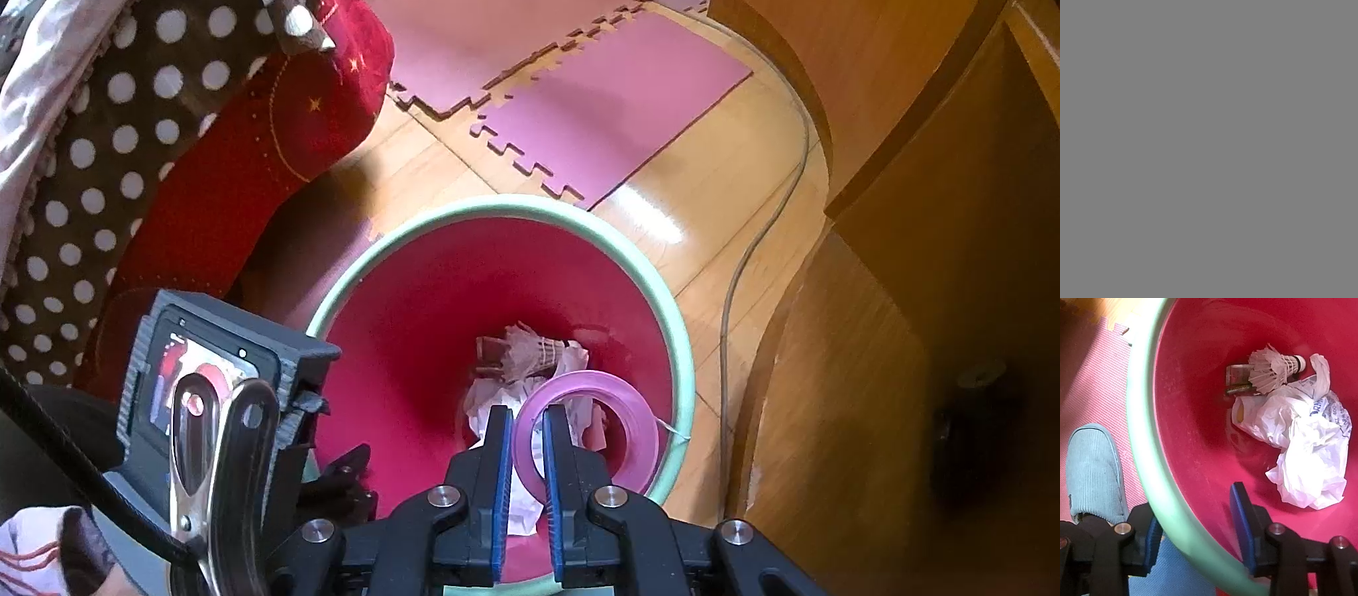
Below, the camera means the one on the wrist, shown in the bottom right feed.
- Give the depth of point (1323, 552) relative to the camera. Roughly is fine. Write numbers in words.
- three inches
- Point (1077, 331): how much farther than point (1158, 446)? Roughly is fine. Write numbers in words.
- nine inches
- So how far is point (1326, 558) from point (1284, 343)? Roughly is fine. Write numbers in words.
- seven inches
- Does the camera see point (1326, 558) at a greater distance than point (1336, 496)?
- no
